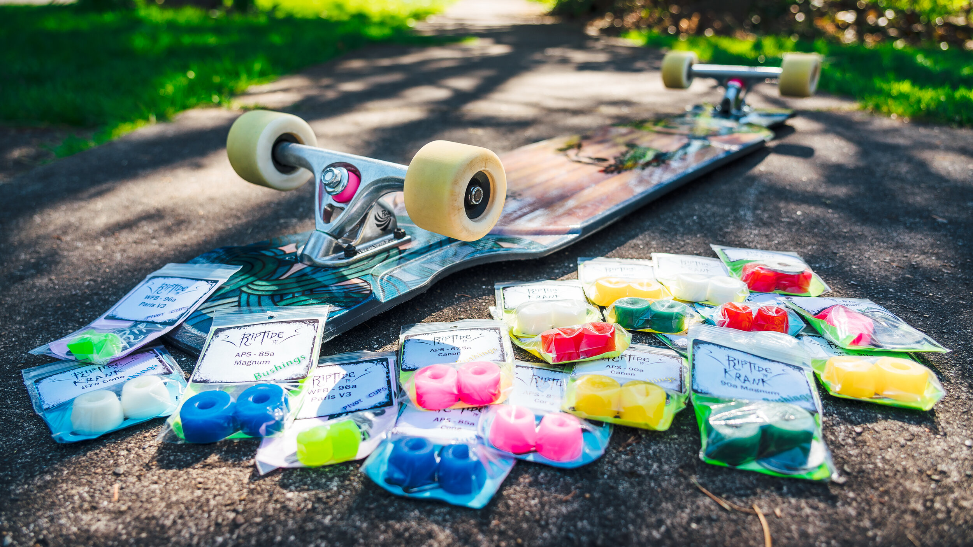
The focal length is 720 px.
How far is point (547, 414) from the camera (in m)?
0.401
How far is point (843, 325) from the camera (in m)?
0.492
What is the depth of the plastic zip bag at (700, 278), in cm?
54.9
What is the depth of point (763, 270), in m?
0.563
